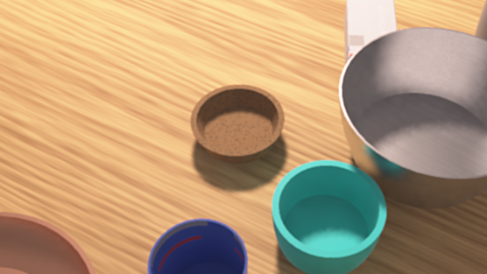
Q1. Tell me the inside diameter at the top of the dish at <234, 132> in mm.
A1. 55

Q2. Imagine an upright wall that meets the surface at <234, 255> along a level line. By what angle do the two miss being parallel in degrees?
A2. 2

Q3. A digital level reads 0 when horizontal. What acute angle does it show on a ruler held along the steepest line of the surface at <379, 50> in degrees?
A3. 81

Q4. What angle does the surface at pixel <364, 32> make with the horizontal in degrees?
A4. 0

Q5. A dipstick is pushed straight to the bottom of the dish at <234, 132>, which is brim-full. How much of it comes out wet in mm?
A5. 13

